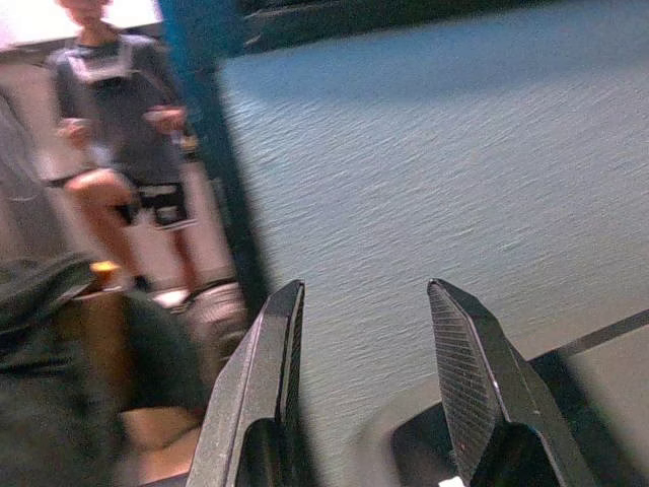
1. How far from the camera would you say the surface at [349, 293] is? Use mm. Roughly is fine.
333
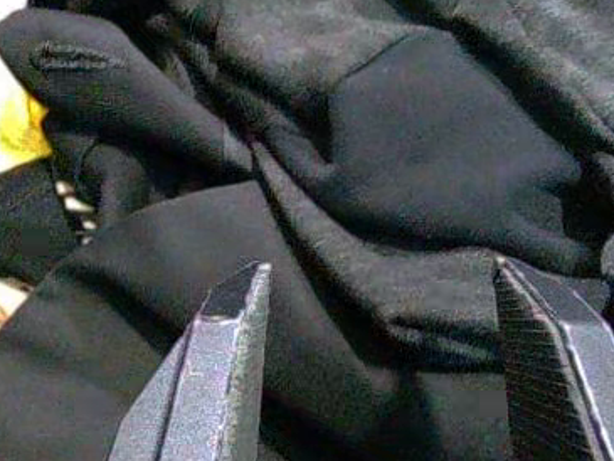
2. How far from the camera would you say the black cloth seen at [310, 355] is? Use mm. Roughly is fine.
153
